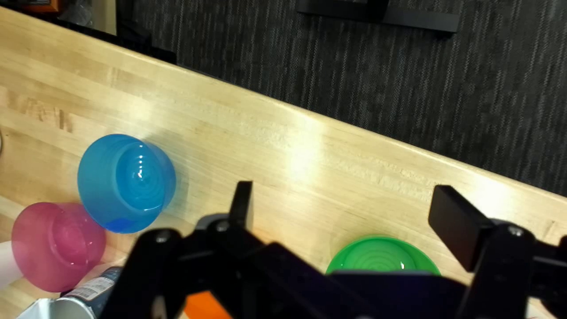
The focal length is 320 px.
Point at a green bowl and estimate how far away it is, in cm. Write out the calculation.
Location: (381, 257)
Edge pixels: (336, 254), (427, 255)
Size in pixels = √((427 - 336)² + (255 - 254)²) = 91 px
Real size ≈ 9.7 cm
Depth = focal length · real size / size in pixels = 320 · 9.7 / 91 = 34.1 cm
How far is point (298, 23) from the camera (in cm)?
116.5
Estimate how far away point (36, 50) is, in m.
0.445
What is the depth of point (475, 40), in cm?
104.1
